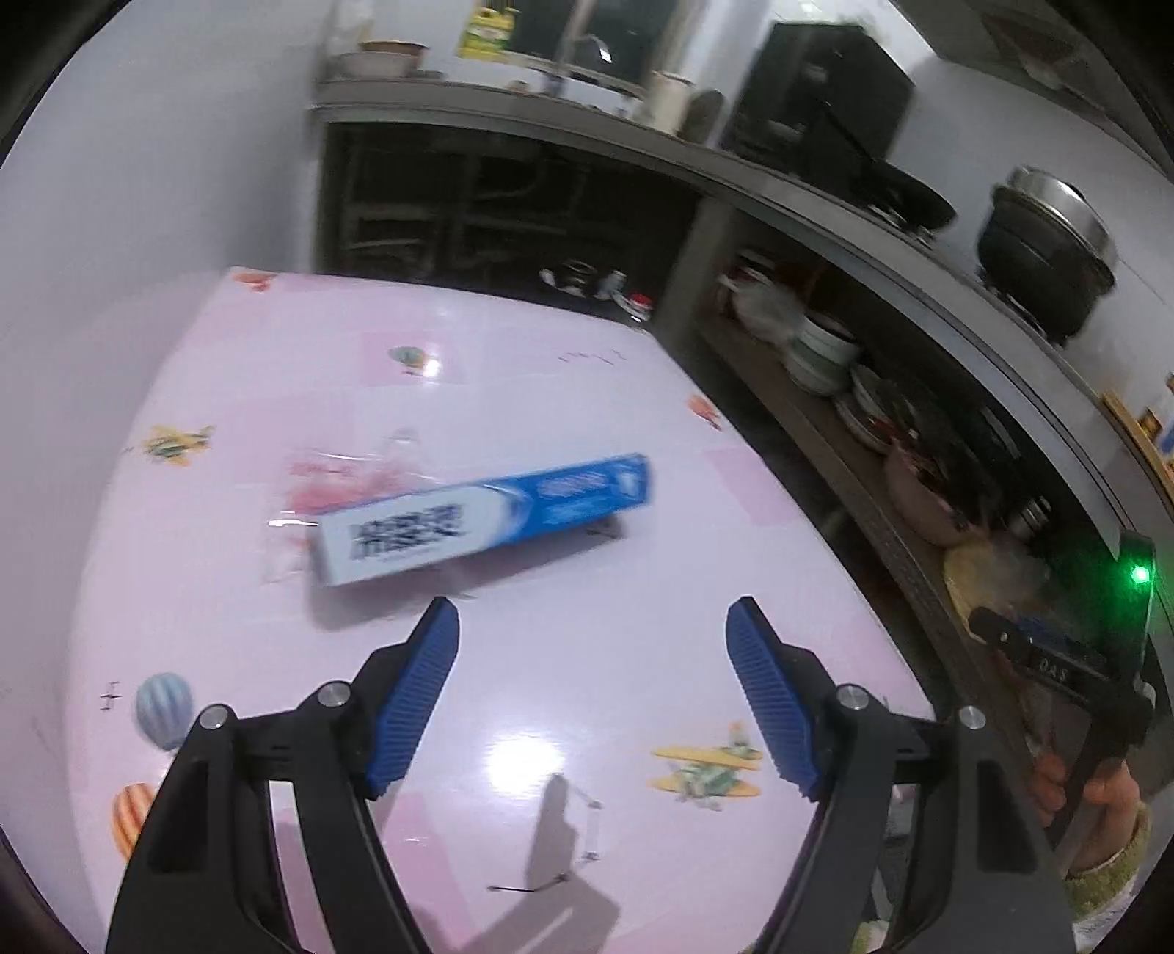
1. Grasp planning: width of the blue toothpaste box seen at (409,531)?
32 millimeters.
